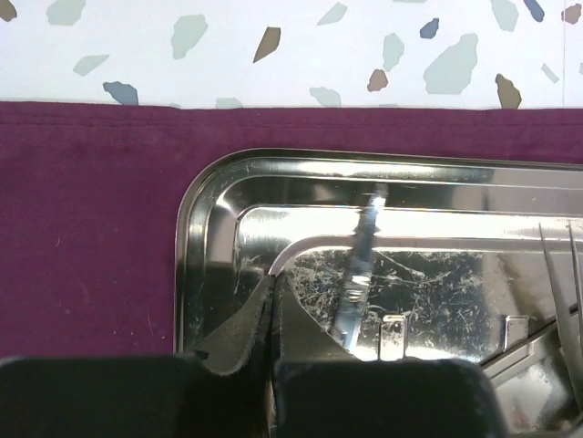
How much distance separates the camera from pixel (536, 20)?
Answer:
16.4 centimeters
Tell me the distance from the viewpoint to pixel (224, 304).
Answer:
14.8 centimeters
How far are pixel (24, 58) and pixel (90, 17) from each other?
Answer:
3.1 centimeters
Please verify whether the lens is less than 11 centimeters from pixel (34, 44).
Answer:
no
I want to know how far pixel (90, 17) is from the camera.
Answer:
14.5 centimeters
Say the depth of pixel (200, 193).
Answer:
14.7 centimeters
